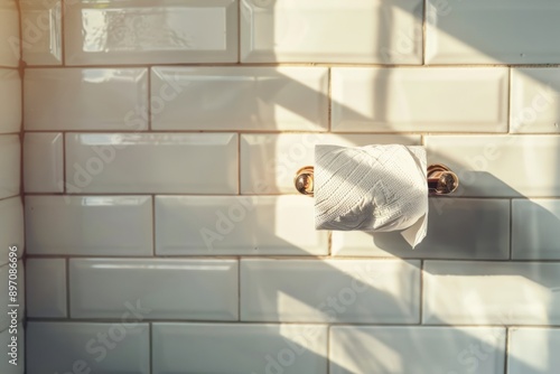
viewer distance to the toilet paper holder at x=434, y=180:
1147 millimeters
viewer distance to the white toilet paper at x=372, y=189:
1102 millimeters
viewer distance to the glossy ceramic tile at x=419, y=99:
1190 millimeters
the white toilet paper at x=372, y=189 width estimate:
109 millimeters
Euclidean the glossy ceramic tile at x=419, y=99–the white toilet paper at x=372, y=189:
139 millimeters
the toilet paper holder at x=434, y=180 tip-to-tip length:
162 millimeters
